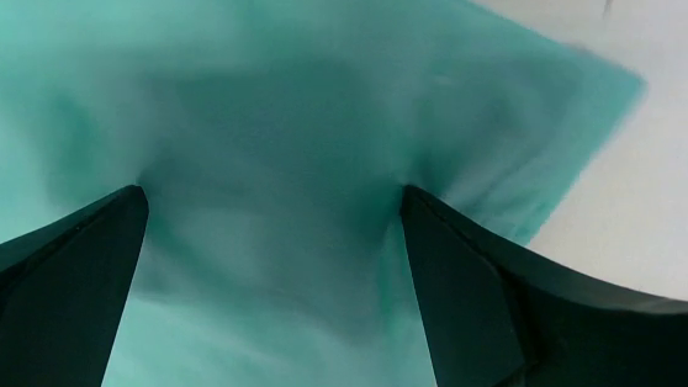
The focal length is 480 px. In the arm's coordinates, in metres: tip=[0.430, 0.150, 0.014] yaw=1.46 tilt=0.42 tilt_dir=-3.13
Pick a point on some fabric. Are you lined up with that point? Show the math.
Fabric: pixel (270, 125)
Spot straight below the gripper: (273, 198)
Offset right in the picture ≈ -0.001 m
Offset up in the picture ≈ 0.025 m
Picture right, in the arm's axes = (cos(yaw), sin(yaw)) = (cos(1.46), sin(1.46)) = (0.111, 0.994)
Picture up, in the arm's axes = (-sin(yaw), cos(yaw)) = (-0.994, 0.111)
Move = offset right × picture right + offset up × picture up = -0.001 × (0.111, 0.994) + 0.025 × (-0.994, 0.111) = (-0.025, 0.002) m
New position = tip + move = (0.430, 0.150) + (-0.025, 0.002) = (0.405, 0.152) m
Distance to move = √((-0.025)² + 0.002²) = 0.025 m
Lined up (within 0.02 m)? 0.025 ≥ 0.02, so no
